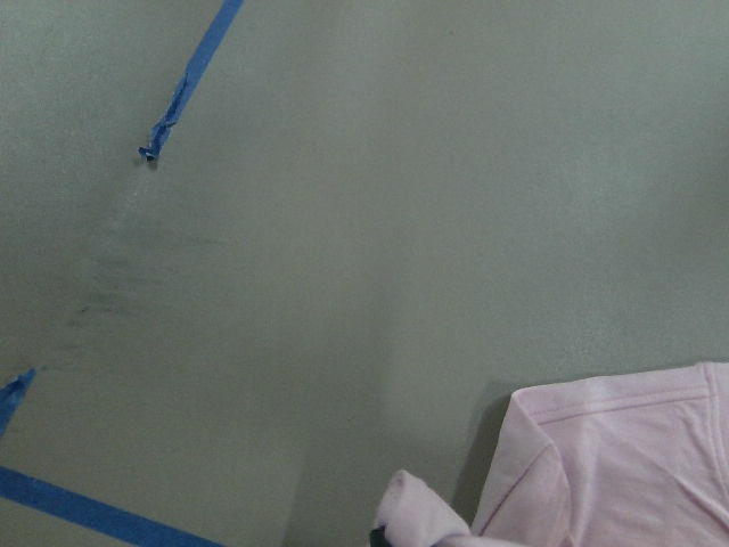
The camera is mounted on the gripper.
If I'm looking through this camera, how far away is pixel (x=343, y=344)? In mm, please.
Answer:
~236 mm
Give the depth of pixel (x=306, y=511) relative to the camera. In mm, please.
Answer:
~212 mm
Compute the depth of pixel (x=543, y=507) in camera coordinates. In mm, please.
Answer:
~215 mm
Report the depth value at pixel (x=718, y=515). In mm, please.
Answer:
~224 mm
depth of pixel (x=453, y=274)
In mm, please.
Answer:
~252 mm
